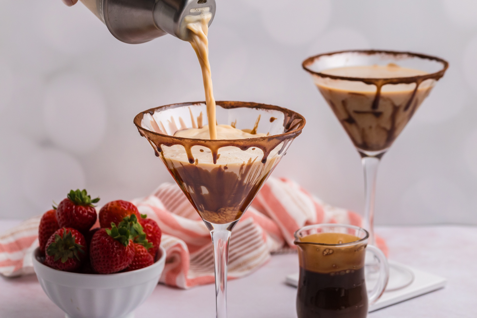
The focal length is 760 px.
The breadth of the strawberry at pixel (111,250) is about 3 centimeters.
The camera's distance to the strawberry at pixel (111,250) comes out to 49 centimeters.
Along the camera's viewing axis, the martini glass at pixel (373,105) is 57 centimeters out.
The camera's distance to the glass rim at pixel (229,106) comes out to 51 centimeters.
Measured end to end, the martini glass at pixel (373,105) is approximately 18 centimeters.
